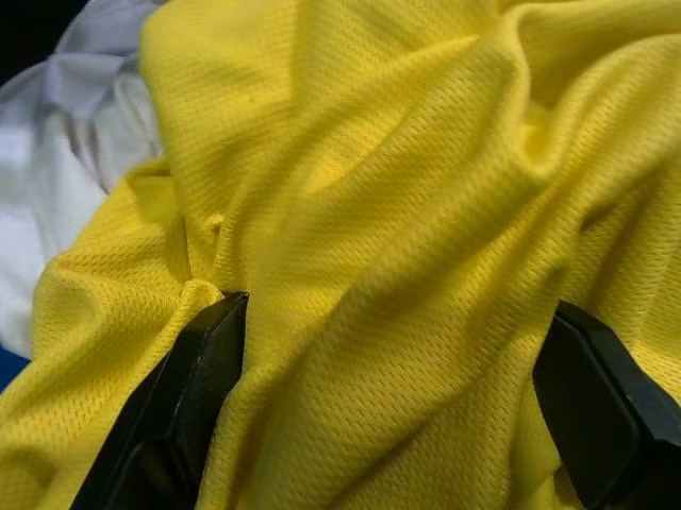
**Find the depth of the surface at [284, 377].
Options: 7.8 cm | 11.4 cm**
7.8 cm

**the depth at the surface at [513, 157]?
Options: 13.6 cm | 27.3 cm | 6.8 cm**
6.8 cm

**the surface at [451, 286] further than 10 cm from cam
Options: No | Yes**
No

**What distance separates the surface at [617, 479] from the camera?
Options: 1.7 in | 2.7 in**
2.7 in

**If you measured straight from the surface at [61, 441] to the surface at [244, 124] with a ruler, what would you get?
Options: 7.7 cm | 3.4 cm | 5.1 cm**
7.7 cm

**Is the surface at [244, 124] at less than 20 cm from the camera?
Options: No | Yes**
Yes

